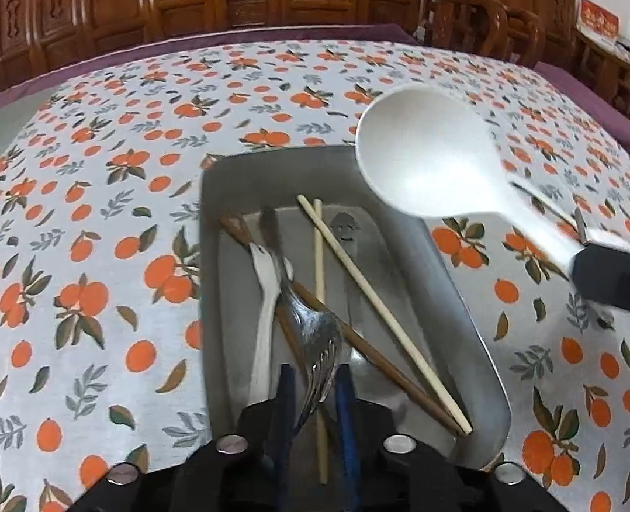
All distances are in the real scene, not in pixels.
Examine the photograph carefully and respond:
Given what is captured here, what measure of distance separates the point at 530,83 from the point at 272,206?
25.35 inches

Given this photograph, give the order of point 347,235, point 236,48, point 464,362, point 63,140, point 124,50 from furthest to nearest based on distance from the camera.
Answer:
point 124,50 > point 236,48 > point 63,140 > point 347,235 > point 464,362

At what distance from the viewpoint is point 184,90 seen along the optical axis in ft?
1.399

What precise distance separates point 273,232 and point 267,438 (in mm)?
185

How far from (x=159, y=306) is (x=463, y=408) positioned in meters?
0.190

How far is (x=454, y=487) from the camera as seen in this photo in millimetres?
58

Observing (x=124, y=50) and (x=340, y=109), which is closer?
(x=340, y=109)

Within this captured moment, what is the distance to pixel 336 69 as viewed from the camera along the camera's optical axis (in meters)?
0.479

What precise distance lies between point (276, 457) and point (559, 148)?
510 millimetres

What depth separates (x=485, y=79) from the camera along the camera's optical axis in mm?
532

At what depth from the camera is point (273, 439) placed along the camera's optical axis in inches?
3.09

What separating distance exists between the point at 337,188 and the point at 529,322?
170mm

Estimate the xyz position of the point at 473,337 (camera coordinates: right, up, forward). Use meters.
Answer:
(0.074, -0.037, 0.153)

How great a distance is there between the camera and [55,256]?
0.778ft

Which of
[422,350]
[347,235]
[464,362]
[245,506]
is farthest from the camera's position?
[347,235]

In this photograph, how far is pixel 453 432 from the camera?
165mm

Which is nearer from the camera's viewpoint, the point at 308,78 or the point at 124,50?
the point at 308,78

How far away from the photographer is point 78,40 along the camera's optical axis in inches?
36.29

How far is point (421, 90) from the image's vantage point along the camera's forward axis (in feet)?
0.424

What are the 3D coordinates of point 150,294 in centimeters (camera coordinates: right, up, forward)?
(-10.8, -2.4, 21.8)

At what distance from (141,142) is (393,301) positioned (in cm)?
30.3

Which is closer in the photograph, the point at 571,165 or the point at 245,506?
the point at 245,506

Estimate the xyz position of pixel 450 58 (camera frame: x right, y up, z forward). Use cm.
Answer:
(26.0, 39.0, 58.8)
